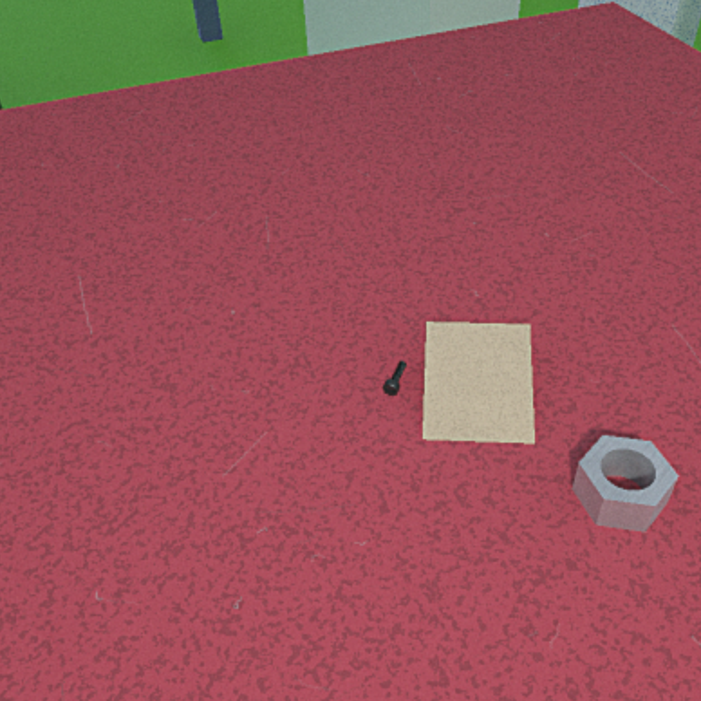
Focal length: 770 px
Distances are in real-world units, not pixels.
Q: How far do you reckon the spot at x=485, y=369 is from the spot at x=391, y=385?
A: ~43 mm
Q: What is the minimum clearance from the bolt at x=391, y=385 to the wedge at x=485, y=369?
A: ~9 mm
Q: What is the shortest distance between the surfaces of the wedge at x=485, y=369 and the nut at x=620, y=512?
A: ~25 mm
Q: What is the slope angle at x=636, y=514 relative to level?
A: ~89 deg
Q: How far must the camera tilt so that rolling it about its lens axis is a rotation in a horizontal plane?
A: ~48 deg
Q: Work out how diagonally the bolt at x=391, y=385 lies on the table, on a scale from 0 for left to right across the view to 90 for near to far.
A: ~69 deg
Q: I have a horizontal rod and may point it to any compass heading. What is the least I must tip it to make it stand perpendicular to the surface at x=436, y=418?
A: ~74 deg
